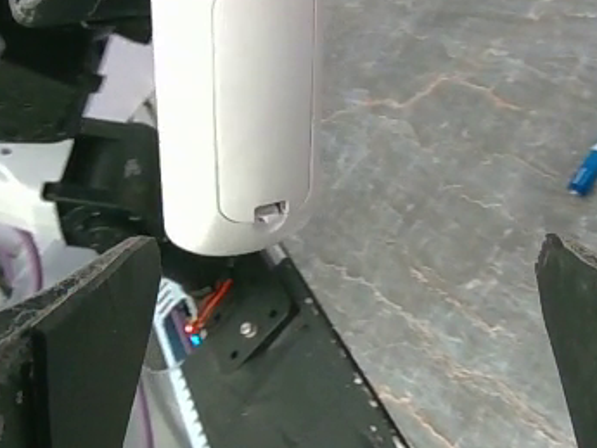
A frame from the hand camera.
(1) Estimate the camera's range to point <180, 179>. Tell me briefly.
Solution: That's 17.5cm.
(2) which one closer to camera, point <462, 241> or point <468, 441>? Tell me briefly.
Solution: Closer: point <468, 441>
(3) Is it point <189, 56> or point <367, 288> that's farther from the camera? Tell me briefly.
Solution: That's point <367, 288>.
